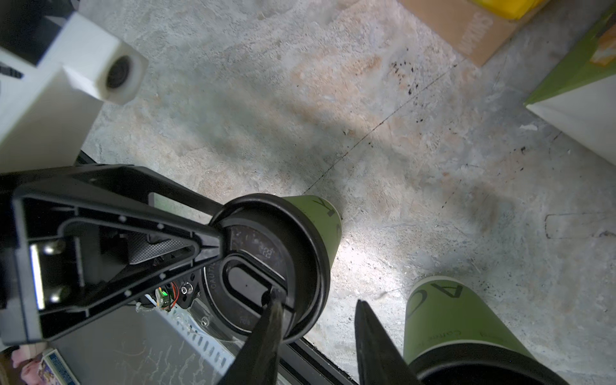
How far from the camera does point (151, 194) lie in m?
0.16

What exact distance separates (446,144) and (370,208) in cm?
8.6

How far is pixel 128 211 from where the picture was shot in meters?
0.10

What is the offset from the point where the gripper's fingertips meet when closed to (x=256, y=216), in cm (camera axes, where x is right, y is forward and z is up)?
(-3.3, 2.7, 3.7)

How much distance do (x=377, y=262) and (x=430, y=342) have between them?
0.10 metres

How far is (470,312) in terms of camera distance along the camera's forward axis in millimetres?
137

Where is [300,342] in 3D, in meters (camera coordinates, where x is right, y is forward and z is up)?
(-0.006, 0.071, -0.047)

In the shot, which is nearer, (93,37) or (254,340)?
(254,340)

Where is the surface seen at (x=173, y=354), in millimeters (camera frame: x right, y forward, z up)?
(-217, 326, -232)

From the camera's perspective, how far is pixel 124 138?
0.32 metres

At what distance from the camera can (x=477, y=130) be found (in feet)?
0.60

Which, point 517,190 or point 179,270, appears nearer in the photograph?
point 179,270

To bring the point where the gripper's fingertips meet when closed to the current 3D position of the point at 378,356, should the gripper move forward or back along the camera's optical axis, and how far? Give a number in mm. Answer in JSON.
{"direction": "back", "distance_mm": 34}

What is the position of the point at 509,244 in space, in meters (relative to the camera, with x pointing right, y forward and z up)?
(0.163, 0.184, -0.043)

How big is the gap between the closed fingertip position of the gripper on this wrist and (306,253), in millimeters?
31

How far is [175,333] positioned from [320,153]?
0.33m

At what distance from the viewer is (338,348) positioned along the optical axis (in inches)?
9.56

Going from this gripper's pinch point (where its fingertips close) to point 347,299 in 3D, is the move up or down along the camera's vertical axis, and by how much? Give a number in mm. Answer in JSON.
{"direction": "down", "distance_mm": 60}

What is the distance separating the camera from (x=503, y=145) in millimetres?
179

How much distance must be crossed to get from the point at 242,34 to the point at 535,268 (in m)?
0.35

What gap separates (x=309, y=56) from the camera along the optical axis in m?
0.22

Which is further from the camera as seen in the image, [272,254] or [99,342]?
[99,342]

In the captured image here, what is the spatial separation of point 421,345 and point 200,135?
29.6cm

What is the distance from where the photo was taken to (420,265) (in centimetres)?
20.8

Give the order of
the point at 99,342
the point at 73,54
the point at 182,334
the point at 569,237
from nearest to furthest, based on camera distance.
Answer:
the point at 73,54
the point at 569,237
the point at 182,334
the point at 99,342

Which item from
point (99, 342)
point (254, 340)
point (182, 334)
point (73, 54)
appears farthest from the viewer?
point (99, 342)

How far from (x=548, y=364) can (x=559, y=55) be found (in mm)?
235
